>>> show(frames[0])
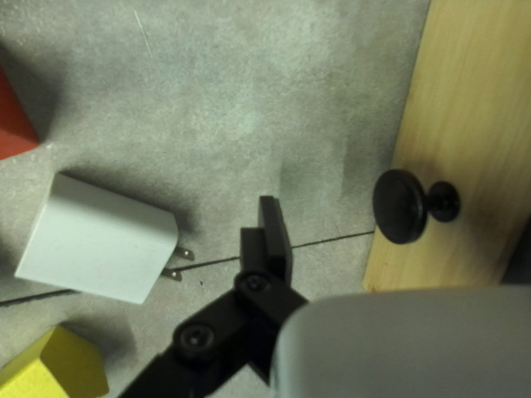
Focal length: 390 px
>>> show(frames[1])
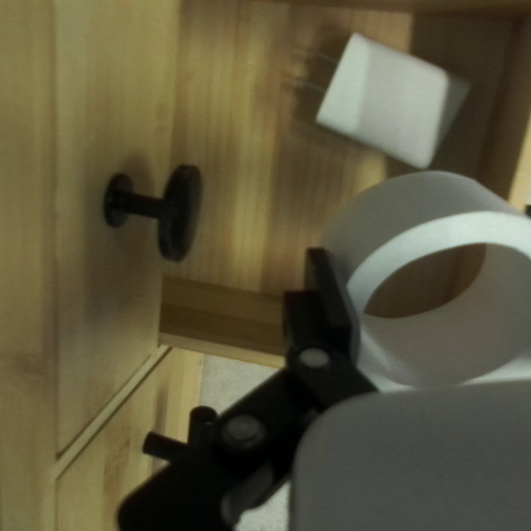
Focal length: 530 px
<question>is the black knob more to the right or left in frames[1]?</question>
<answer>Left.</answer>
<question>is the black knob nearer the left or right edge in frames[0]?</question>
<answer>Right.</answer>
